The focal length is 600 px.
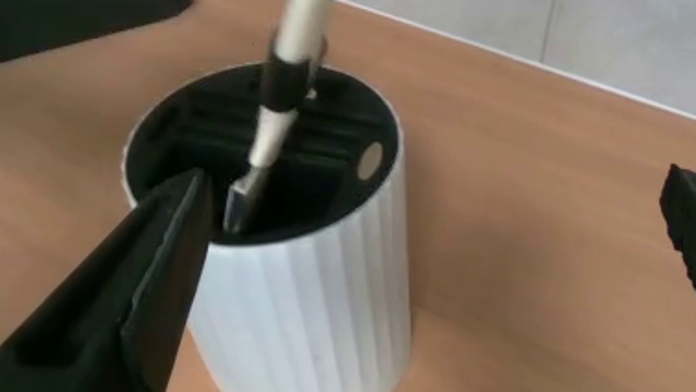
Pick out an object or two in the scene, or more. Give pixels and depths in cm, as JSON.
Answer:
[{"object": "holder", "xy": [299, 302], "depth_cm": 31.3}]

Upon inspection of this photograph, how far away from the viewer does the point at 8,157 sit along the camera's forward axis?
24.51 inches

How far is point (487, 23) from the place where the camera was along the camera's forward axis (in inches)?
27.11

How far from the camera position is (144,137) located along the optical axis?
326 mm

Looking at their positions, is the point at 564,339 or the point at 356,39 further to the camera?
the point at 356,39

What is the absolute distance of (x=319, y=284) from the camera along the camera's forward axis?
306 mm

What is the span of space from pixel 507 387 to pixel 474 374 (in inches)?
0.98

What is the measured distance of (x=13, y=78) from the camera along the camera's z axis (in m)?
0.71

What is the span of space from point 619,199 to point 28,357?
536 millimetres

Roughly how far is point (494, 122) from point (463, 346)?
262mm

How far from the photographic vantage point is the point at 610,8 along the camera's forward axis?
58.6 cm

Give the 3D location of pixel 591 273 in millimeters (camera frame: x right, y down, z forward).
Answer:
(200, 63, 484)

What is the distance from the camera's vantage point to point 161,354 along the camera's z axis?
9.6 cm

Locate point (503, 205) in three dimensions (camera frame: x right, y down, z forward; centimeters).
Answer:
(14.0, 0.8, 53.8)

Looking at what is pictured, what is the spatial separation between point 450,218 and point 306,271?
0.853 ft

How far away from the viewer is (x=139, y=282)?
0.306 ft

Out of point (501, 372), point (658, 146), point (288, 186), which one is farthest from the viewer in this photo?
point (658, 146)

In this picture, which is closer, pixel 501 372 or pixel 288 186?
pixel 288 186
